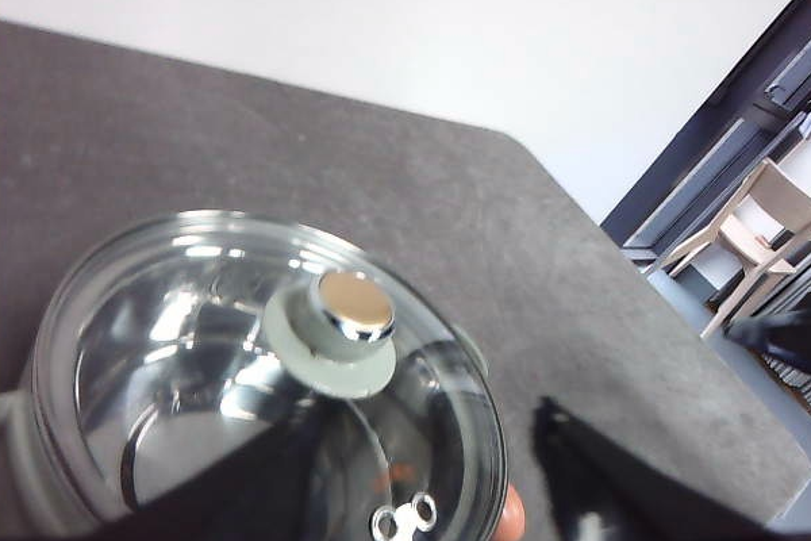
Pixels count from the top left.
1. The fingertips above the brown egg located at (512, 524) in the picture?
Yes.
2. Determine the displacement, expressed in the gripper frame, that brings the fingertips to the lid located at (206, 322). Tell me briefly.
Shift 132 mm left, 72 mm down and 223 mm forward.
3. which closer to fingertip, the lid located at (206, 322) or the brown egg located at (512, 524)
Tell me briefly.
It would be the lid.
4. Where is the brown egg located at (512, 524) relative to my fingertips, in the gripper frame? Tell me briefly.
Go 62 mm right, 243 mm down and 250 mm forward.
